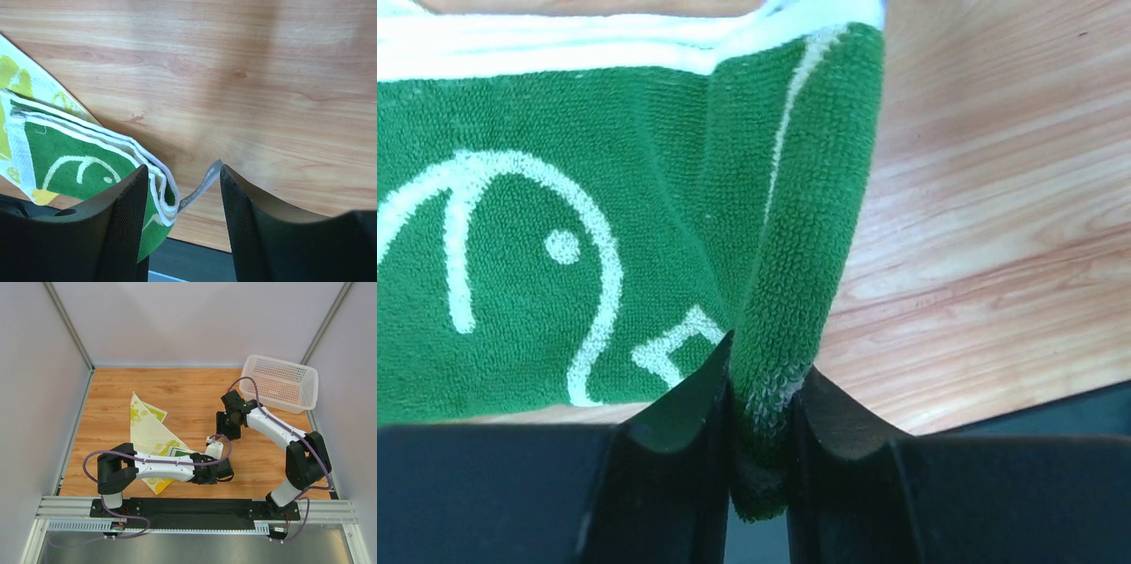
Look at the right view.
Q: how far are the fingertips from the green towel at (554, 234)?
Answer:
approx. 0.080 meters
